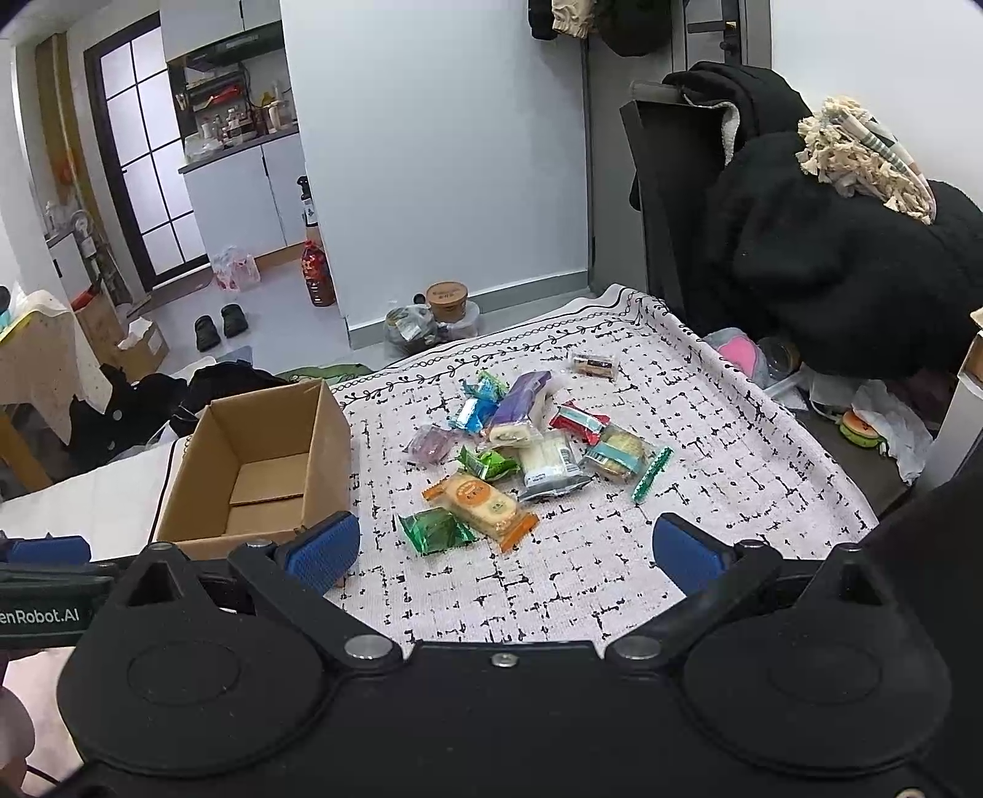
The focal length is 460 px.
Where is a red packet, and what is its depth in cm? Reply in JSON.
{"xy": [577, 423], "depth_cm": 45.3}
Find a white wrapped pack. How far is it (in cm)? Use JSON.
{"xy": [546, 466], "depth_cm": 41.1}
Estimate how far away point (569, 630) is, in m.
0.310
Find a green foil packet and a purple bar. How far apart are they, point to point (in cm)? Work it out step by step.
Green foil packet: pixel (433, 531), depth ≈ 36.9 cm
Purple bar: pixel (520, 404), depth ≈ 44.3 cm
Offset across the image ≈ 12.9 cm
Depth offset = 44.3 - 36.9 = 7.4 cm
Straight-line distance = √(offset across the image² + depth offset²) = √(12.9² + 7.4²) = 14.9 cm
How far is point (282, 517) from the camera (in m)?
0.424
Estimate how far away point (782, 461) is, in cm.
37.7
